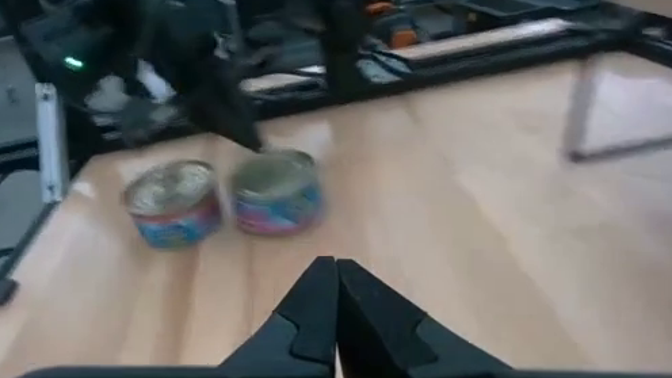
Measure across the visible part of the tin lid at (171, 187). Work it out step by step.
Real span ≈ 8.4 cm
Edges: (123, 200), (214, 177)
Span in the image = sqrt((214 - 123)^2 + (200 - 177)^2) = 94 px
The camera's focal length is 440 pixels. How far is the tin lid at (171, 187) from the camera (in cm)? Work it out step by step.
Distance = focal length * real span / span in the image = 440 * 8.4 / 94 = 39.3 cm
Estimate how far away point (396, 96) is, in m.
0.585
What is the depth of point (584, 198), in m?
0.345
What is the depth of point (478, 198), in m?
0.370
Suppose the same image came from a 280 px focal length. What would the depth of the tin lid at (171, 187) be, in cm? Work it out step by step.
Distance = focal length * real span / span in the image = 280 * 8.4 / 94 = 25.0 cm
